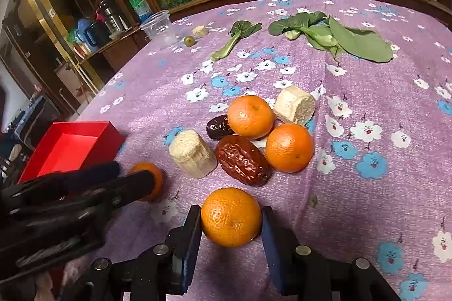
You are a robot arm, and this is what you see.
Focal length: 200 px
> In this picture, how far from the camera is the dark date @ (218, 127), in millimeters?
171 millimeters
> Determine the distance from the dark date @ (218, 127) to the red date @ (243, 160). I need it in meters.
0.049 meters
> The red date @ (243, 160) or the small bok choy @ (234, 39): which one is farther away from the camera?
the small bok choy
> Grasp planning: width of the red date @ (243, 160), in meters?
0.027 meters
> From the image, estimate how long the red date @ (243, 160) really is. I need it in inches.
1.8 inches
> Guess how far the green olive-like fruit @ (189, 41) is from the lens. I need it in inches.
13.8 inches
